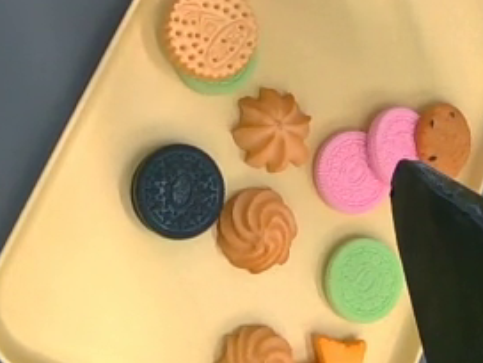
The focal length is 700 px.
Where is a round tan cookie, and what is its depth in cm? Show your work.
Pixel: (208, 31)
Edge pixels: (164, 32), (256, 32)
Apparent size = 256 − 164 = 92 px
Physical size ≈ 4.6 cm
Distance from the camera = focal length × physical size / apparent size = 700 × 4.6 / 92 = 35.0 cm
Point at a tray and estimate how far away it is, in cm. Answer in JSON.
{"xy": [107, 312], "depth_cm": 32.7}
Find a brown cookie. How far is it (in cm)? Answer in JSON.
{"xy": [443, 129], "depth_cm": 37.7}
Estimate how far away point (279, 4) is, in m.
0.369
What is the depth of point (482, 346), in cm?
10.3
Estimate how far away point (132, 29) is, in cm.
34.3
